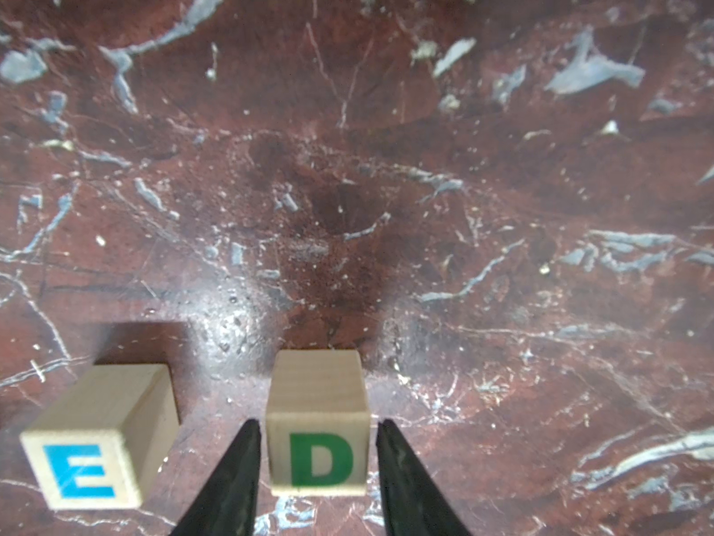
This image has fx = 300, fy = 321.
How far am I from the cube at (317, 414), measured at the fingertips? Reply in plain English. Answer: Right now, the cube at (317, 414) is 0.016 m from the gripper tips.
